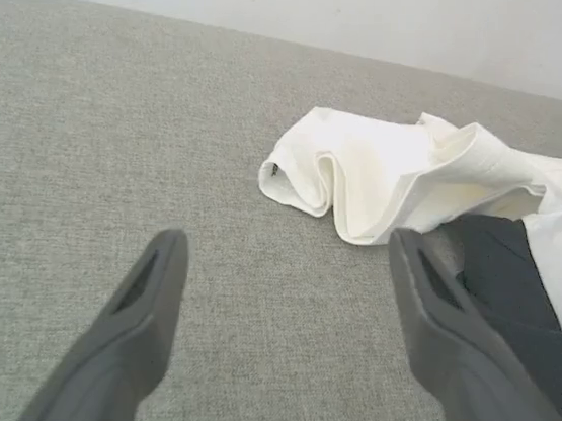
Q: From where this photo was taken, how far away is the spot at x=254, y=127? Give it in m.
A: 0.299
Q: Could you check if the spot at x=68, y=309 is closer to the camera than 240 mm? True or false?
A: True
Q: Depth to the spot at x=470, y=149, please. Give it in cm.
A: 21.0
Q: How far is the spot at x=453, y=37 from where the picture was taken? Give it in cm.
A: 65.1
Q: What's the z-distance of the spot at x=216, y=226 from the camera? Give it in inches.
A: 9.1
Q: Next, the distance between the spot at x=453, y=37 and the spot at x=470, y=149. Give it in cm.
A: 50.9
